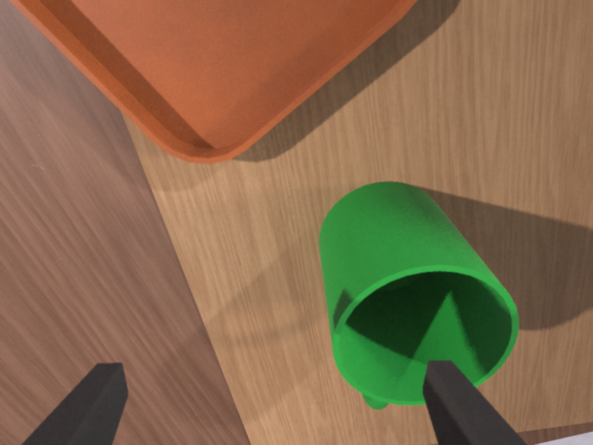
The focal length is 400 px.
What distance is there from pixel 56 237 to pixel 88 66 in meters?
0.12

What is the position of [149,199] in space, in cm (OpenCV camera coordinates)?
(-9.4, -1.4, 25.5)

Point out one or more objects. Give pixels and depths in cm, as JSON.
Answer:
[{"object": "mug", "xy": [412, 306], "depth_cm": 26.2}]

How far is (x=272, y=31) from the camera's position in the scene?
20.8 centimetres

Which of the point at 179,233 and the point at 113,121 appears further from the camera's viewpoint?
the point at 179,233

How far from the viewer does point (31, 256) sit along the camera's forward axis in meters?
0.27

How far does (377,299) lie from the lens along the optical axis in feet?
0.90

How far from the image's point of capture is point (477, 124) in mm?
235

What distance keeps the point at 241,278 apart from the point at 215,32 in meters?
0.16

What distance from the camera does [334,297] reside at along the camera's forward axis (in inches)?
7.66

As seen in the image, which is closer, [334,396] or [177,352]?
[177,352]

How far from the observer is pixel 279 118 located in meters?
0.21

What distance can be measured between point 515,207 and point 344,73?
0.14 meters

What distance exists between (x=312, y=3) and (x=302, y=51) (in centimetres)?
2.3

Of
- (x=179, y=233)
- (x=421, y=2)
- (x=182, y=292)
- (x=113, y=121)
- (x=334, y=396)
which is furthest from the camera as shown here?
(x=334, y=396)

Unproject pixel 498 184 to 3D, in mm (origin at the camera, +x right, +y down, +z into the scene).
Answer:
(127, -24, 252)

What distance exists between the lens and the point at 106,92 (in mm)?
202

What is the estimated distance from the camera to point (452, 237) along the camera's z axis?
0.632 feet
